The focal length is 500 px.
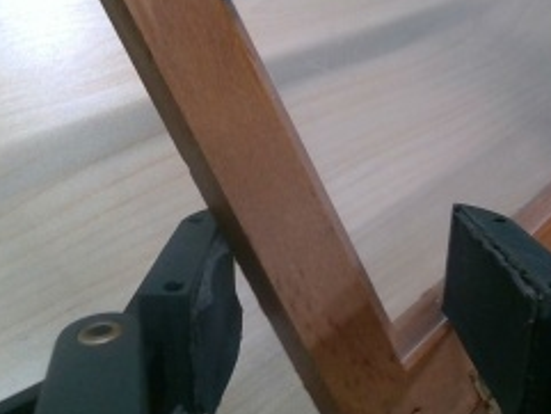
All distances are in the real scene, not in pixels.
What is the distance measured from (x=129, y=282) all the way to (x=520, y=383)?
11.7 cm

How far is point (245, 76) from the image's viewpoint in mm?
86

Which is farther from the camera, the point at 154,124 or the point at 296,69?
the point at 296,69

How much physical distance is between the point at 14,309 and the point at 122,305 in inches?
1.13

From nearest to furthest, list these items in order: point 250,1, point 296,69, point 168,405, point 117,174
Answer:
1. point 168,405
2. point 117,174
3. point 296,69
4. point 250,1

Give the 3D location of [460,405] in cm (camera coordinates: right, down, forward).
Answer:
(3.3, 3.6, 8.7)

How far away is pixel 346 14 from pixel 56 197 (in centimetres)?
19.3

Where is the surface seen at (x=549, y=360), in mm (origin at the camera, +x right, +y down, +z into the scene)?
(38, 21, 67)

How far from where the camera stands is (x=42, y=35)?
209 millimetres

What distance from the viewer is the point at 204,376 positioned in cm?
7.5

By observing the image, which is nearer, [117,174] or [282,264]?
[282,264]

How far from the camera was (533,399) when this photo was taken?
0.224ft

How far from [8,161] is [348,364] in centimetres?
14.1

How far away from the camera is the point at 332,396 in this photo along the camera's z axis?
0.261ft

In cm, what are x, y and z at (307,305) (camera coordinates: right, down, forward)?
(0.5, 1.6, 8.1)

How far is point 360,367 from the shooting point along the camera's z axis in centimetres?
8.2

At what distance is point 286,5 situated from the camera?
27.1 centimetres

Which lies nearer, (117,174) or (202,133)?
(202,133)

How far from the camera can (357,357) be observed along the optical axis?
8.3cm

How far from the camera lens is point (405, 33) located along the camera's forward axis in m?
0.29

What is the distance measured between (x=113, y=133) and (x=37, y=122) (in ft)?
0.09

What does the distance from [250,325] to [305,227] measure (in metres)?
0.08

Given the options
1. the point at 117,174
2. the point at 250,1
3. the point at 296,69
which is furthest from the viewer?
the point at 250,1
